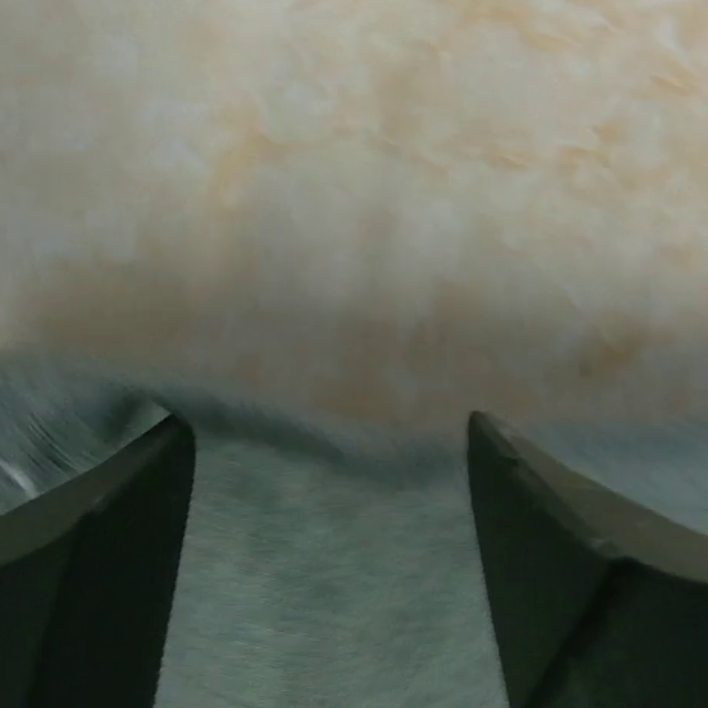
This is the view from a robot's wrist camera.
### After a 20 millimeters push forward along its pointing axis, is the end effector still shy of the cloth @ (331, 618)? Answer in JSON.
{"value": false}

